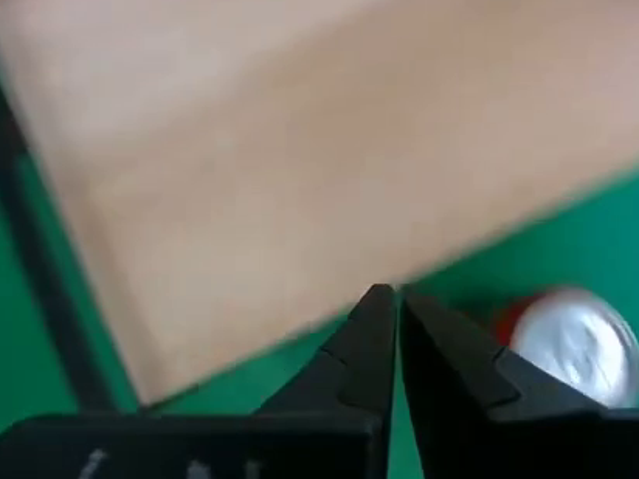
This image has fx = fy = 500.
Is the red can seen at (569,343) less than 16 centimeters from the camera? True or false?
False
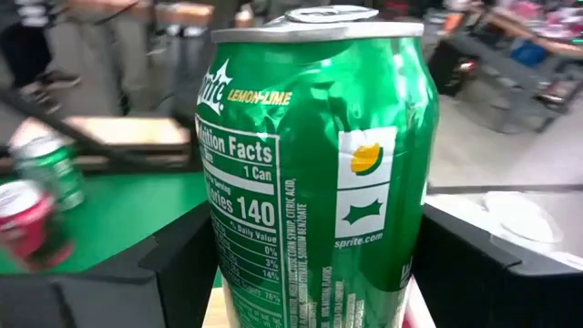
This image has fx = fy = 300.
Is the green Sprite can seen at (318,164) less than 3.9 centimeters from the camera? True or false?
False
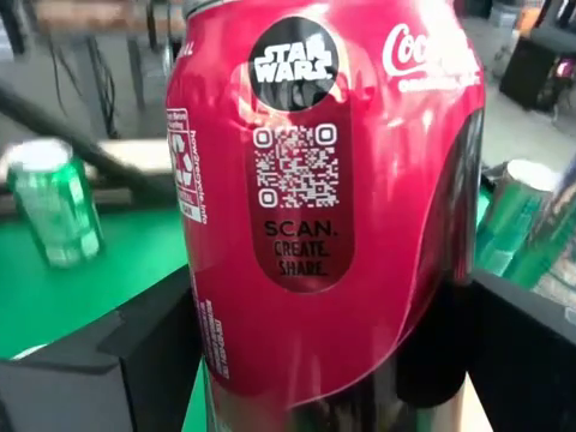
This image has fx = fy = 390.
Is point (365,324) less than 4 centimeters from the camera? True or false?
False
